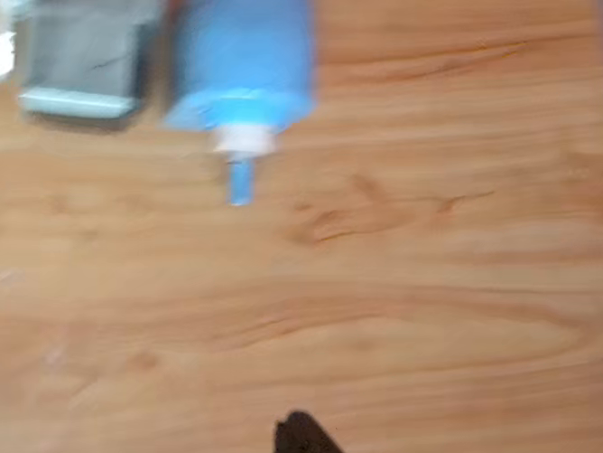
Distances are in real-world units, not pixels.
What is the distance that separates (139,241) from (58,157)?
0.058 metres

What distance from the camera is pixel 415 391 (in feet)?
1.166

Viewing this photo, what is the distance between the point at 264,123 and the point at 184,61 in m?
0.041

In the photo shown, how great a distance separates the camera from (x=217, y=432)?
321 millimetres

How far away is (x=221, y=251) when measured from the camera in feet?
1.062

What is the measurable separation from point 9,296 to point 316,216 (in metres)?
0.162

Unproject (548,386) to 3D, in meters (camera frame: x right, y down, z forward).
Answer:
(0.110, 0.068, 0.378)

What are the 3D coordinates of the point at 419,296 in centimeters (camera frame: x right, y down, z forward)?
(5.3, 3.0, 35.8)

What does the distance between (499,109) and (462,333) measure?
0.111 metres

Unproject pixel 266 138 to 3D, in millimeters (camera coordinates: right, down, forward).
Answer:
(-15, -34, 266)

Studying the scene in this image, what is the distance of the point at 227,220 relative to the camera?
12.79 inches

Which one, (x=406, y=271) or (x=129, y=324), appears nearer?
(x=129, y=324)

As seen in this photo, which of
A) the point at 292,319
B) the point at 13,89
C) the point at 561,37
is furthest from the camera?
the point at 561,37

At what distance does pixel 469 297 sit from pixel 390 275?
1.60 inches

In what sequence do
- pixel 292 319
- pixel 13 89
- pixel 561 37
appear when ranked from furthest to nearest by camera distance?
pixel 561 37
pixel 292 319
pixel 13 89

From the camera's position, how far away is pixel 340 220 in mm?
345

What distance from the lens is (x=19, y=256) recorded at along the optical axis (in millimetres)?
288

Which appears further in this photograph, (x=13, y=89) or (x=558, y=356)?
(x=558, y=356)

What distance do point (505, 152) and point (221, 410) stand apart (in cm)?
19.5

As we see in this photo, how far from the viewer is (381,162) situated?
35.4 cm

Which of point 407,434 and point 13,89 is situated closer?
point 13,89

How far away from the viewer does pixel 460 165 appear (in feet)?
1.208

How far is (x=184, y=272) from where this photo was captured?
0.317 m
